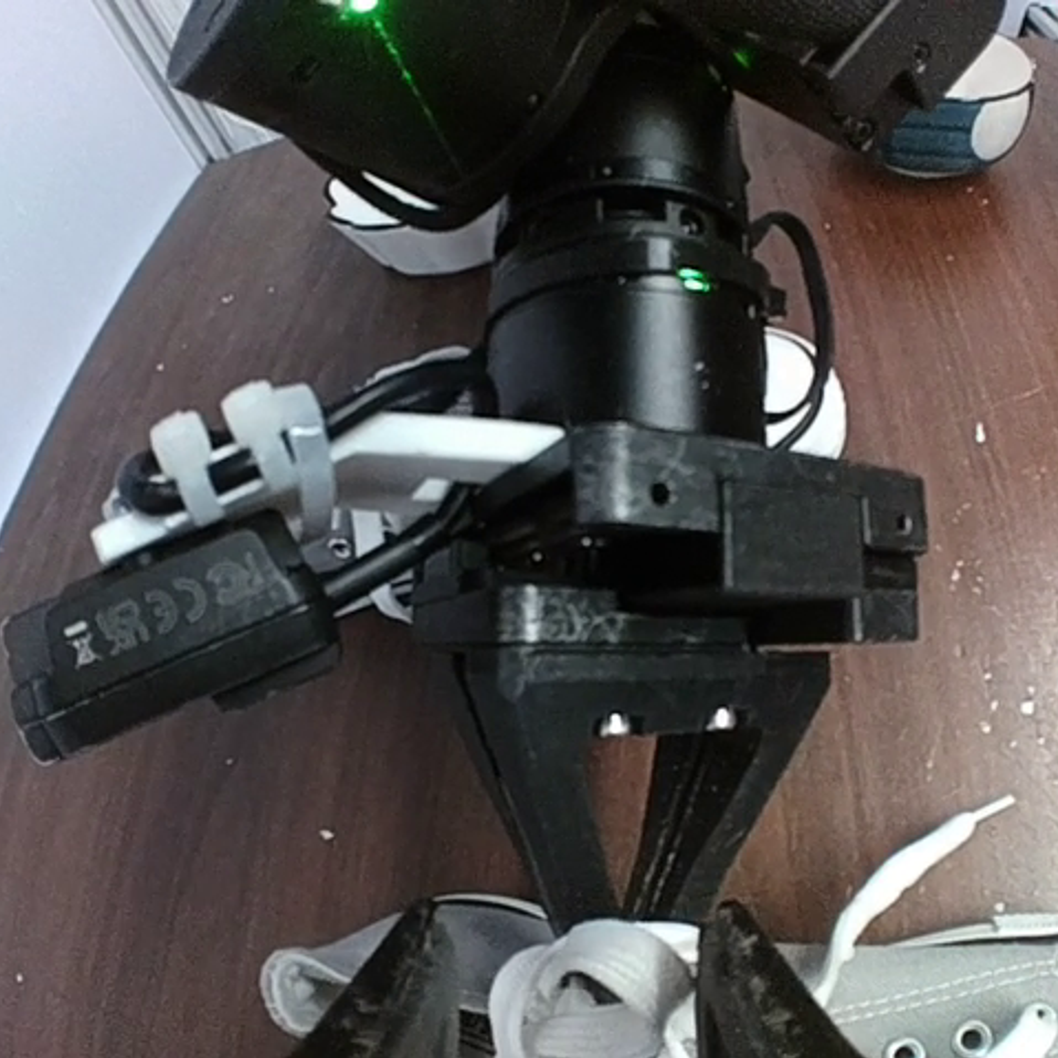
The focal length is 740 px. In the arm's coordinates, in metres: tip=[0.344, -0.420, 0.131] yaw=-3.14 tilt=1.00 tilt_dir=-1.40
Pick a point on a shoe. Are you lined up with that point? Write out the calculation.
Shoe: at (957, 138)
Where the gripper would land if lowered straight down: (608, 941)
Gap right in the image ≈ 0.161 m
Gap up in the image ≈ 0.300 m
Image right, in the arm's axes = (cos(yaw), sin(yaw)) = (cos(-3.14), sin(-3.14)) = (-1.000, -0.002)
Image up, in the arm's axes = (-sin(yaw), cos(yaw)) = (0.002, -1.000)
Move = gap right × image right + gap up × image up = 0.161 × (-1.000, -0.002) + 0.300 × (0.002, -1.000) = (-0.160, -0.300) m
New position = tip + move = (0.344, -0.420) + (-0.160, -0.300) = (0.184, -0.720) m
Length of the move = √((-0.160)² + (-0.300)²) = 0.340 m
Lined up (within 0.02 m)? 0.340 ≥ 0.02, so no
